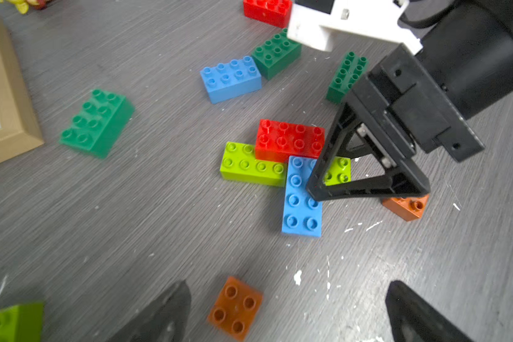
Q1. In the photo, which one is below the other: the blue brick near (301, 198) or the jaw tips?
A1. The jaw tips.

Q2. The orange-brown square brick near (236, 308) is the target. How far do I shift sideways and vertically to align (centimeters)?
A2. 3.7 cm to the left, 6.5 cm down.

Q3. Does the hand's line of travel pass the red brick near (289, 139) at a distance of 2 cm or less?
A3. No.

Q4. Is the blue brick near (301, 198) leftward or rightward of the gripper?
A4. Right.

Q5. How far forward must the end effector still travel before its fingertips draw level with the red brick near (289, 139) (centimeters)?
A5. 12.3 cm.

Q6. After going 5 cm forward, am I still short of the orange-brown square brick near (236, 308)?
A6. No.

